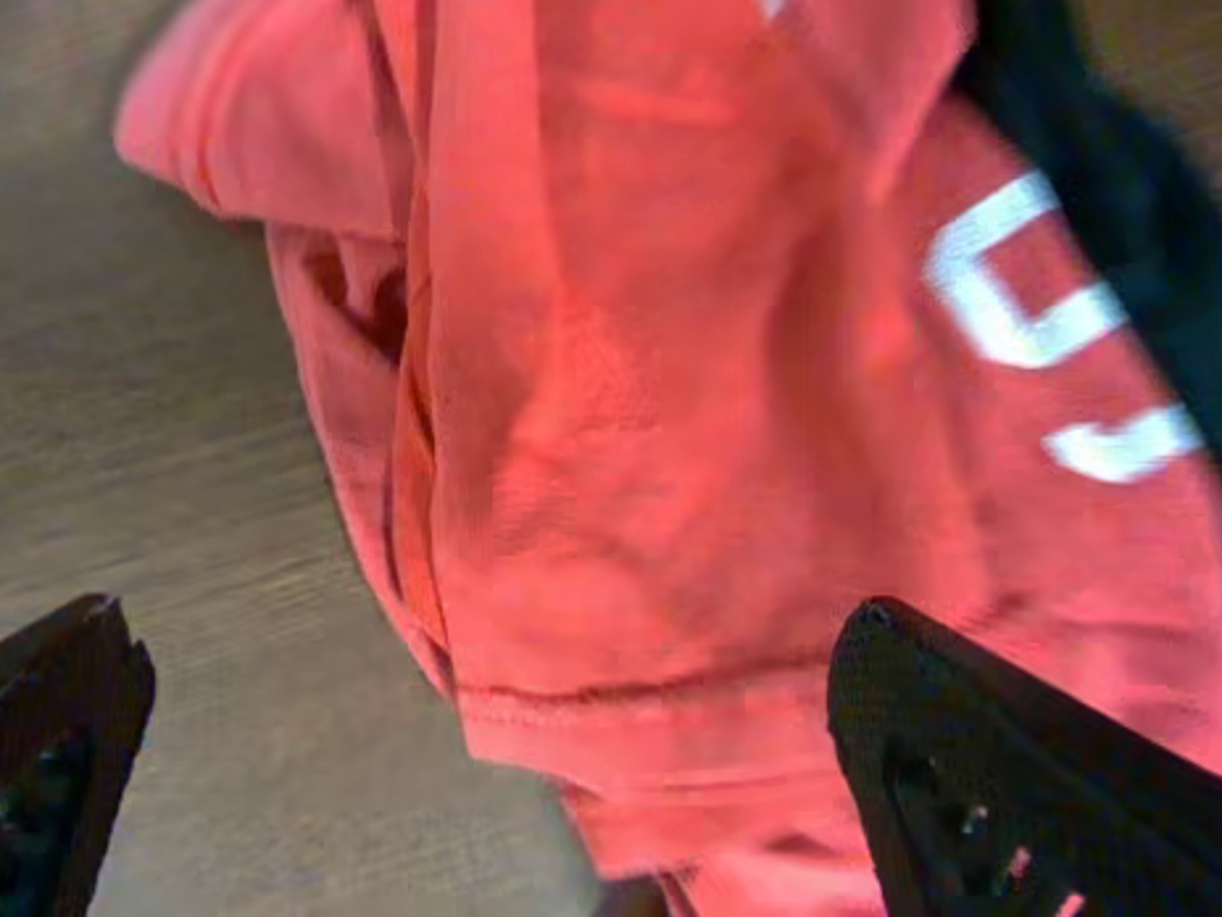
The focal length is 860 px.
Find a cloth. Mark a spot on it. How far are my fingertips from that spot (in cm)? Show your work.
Where the fingertips would meet: pixel (483, 753), depth ≈ 9.5 cm
Cloth: pixel (730, 378), depth ≈ 14.6 cm
Forward = object depth - fingertip depth = 14.6 - 9.5 = 5.1 cm
Right of the fingertips ≈ 4.2 cm
Down from the fingertips ≈ -4.5 cm
Straight-line distance = √(forward² + right² + down²) = √(5.1² + 4.2² + (-4.5)²) = 8.0 cm
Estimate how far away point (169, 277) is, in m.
0.19
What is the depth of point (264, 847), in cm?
17.7
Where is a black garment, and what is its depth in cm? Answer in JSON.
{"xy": [1157, 235], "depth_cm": 14.8}
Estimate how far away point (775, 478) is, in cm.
14.2
